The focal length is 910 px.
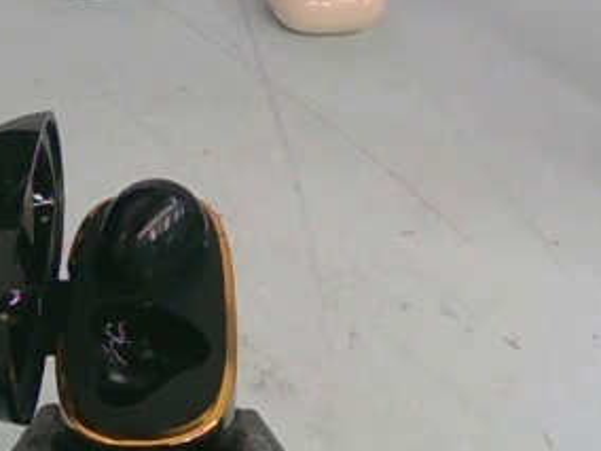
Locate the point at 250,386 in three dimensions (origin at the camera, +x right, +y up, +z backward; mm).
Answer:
(-17, -54, -304)

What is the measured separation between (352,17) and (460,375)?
177 millimetres

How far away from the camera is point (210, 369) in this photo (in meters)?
0.11

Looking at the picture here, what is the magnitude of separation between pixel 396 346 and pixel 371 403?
0.03m

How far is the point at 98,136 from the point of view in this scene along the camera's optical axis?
0.36m

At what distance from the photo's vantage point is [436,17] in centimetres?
46.5

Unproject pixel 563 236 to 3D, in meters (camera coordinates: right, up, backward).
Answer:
(0.106, -0.006, -0.392)

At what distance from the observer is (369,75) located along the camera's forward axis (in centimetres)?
42.4

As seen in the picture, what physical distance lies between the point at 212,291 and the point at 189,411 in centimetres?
2.0

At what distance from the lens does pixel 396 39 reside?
1.464 ft

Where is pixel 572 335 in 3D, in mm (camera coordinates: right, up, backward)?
(101, -43, -358)

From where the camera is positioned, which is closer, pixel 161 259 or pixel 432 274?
pixel 161 259

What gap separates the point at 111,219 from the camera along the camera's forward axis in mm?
127

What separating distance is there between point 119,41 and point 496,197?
0.17 m

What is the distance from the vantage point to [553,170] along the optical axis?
41.6 centimetres

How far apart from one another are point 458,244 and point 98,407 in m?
0.28

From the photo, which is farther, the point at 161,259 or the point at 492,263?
the point at 492,263

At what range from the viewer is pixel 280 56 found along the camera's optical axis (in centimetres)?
41.8

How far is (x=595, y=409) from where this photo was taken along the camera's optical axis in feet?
1.11

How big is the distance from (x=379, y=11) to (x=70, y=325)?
34.3cm
